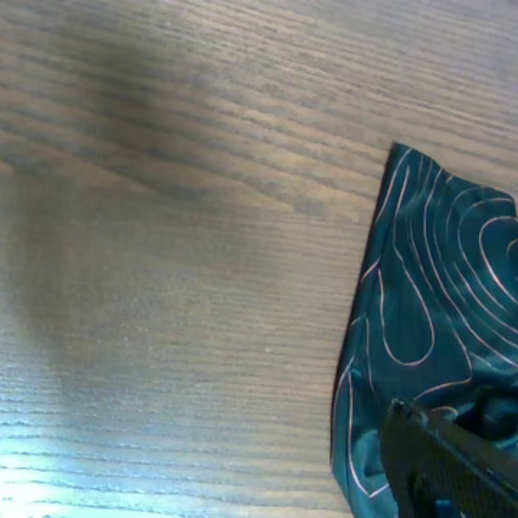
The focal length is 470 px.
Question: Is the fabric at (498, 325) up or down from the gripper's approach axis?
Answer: down

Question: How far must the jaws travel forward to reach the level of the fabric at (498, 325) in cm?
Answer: 18.3

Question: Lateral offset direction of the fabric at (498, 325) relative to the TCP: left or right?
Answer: right

